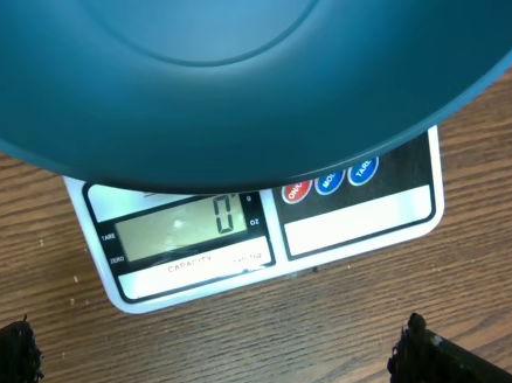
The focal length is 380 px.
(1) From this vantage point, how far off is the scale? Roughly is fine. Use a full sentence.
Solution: From the viewpoint of this photo, the scale is 16 cm away.
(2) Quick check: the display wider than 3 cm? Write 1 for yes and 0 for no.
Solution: 0
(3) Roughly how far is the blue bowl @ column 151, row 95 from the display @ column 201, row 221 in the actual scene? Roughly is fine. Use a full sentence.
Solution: Taking depth into account, the blue bowl @ column 151, row 95 and the display @ column 201, row 221 are 5 cm apart.
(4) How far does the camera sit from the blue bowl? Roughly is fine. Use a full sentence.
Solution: By my estimate, the blue bowl is 13 cm from the camera.
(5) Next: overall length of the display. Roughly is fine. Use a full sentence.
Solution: The span of the display along its longest direction is 5 cm.
